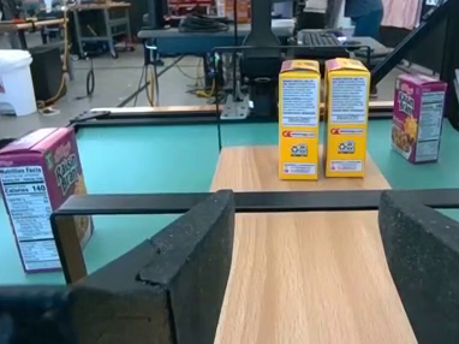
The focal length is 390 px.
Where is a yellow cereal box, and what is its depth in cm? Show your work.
Location: (299, 72)
Edges: (279, 120), (319, 120)
Size in pixels = 319 - 279 = 40 px
True size ≈ 4.3 cm
Distance = focal length · true size / size in pixels = 390 · 4.3 / 40 = 41.9 cm
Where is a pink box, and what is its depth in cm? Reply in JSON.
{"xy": [37, 166], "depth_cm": 33.3}
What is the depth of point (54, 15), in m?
4.187
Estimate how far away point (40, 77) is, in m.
3.692
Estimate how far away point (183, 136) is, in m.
0.721
